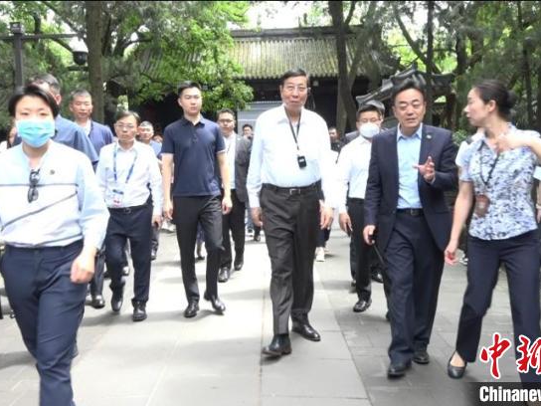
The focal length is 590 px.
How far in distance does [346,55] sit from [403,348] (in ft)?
6.33

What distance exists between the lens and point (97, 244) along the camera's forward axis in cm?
282

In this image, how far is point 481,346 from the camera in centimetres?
438

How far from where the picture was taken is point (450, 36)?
264 cm

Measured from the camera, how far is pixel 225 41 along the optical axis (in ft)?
11.0

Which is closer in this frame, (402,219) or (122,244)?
(402,219)

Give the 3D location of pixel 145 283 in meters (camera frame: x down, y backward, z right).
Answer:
(0.70, -5.18, -1.10)

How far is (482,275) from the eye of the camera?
11.5 feet

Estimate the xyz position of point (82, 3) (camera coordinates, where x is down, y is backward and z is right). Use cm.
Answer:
(-76, -225, -72)

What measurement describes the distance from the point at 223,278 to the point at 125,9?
4.67 m

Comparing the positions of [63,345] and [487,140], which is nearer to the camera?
[63,345]

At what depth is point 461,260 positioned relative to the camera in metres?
7.72

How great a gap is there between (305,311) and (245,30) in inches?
93.6

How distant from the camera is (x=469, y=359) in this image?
368 centimetres

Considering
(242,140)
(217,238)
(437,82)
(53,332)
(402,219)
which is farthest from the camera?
(242,140)

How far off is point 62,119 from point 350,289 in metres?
3.47

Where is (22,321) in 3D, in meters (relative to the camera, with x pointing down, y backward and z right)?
(0.58, -2.88, -1.22)

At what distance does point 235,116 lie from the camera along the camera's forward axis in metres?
7.63

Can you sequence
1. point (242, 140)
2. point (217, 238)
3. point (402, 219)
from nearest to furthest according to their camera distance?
point (402, 219) < point (217, 238) < point (242, 140)

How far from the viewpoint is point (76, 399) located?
136 inches

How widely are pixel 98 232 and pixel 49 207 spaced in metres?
0.26

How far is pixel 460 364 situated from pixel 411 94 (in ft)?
5.68

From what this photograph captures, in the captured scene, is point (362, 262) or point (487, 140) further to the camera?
point (362, 262)
